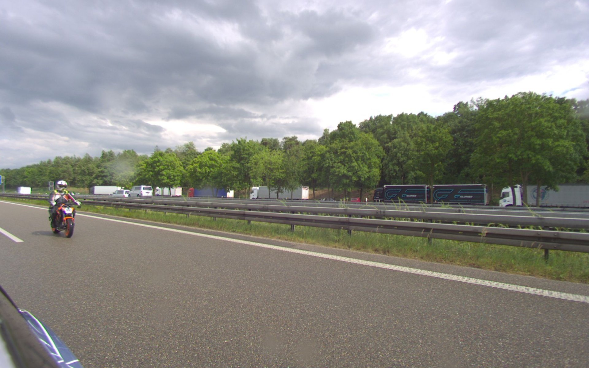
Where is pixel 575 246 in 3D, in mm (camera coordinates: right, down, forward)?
(4595, 997, 4928)

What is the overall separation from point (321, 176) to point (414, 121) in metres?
35.9

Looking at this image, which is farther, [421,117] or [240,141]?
[421,117]

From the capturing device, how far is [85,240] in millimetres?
8771

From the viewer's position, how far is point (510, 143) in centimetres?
3329

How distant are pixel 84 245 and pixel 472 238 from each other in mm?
9154

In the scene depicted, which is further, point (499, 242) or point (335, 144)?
point (335, 144)

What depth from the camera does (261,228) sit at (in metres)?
9.46

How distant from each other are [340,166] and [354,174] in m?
2.05

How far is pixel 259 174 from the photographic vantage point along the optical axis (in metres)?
51.3

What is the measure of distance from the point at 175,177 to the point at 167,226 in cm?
6434

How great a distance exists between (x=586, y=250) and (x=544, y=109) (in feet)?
98.9

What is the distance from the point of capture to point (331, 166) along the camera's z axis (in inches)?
1586

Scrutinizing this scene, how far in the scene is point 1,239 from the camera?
9.31 meters

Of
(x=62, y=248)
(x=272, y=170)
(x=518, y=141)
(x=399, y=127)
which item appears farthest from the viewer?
(x=399, y=127)

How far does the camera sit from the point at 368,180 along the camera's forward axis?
41.9 meters

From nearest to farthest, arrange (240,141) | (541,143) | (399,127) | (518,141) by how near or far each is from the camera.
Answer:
(541,143), (518,141), (240,141), (399,127)

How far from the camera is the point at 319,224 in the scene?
8206 mm

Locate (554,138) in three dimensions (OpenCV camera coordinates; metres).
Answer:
(27.71, -4.58, 32.10)

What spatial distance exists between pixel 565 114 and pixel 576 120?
3.10 ft

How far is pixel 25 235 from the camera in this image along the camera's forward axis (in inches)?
390

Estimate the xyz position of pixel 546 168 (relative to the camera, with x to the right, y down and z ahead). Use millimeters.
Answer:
(24649, -1335, 29439)

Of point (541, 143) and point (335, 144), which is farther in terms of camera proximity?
point (335, 144)
